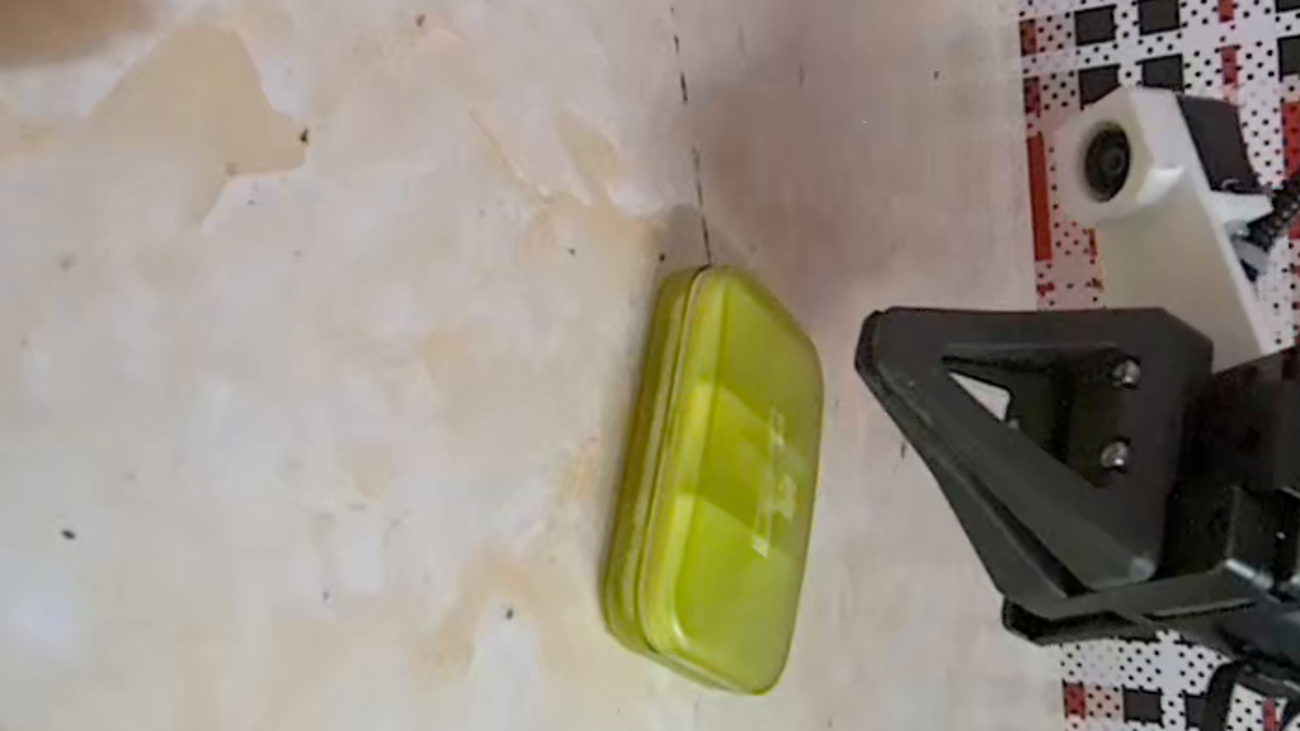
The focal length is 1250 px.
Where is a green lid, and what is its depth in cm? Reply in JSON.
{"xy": [705, 573], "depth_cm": 30.9}
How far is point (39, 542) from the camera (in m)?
0.183
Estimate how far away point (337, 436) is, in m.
0.234
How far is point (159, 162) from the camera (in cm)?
20.4
